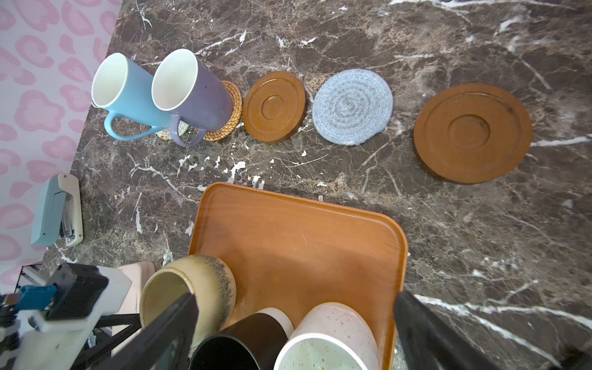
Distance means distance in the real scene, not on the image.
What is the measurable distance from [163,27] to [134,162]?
0.299m

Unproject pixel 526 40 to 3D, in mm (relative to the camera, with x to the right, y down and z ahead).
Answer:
(266, -157, 238)

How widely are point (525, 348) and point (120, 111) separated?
0.567 metres

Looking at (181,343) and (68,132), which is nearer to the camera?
(181,343)

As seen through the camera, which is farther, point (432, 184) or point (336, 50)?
point (336, 50)

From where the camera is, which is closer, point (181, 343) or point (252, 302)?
point (181, 343)

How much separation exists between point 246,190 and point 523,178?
33.5 cm

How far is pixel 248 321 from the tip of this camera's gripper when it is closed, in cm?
17.0

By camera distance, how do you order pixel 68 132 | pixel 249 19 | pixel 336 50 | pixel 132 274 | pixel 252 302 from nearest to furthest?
pixel 252 302, pixel 336 50, pixel 132 274, pixel 249 19, pixel 68 132

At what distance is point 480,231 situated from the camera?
0.225 m

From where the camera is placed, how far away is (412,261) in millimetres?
242

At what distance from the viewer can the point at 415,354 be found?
0.262 ft

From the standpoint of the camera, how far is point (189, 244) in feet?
1.103

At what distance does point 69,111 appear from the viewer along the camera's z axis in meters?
0.545

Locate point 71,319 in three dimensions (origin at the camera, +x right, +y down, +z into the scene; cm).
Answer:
(-18.0, 10.2, 16.8)

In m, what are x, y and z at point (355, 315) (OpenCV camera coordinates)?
(0.066, 0.131, 0.223)

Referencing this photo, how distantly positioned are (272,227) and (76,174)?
0.534m

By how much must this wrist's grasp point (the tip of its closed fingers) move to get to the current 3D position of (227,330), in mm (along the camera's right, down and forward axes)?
(-64, 82, 109)

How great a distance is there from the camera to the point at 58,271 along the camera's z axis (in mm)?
176

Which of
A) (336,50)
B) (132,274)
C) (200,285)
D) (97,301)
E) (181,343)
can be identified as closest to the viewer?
(181,343)

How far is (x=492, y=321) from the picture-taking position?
0.211 meters

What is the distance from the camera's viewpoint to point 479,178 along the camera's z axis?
0.224 meters

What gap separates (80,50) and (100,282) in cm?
68.2

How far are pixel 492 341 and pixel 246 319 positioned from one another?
0.257m

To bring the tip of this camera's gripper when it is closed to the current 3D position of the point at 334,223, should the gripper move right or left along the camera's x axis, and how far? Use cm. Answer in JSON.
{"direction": "right", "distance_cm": 5.4}

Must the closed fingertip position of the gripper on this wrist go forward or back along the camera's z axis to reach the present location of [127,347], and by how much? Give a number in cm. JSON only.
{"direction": "back", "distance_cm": 3.1}

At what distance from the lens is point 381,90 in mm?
278
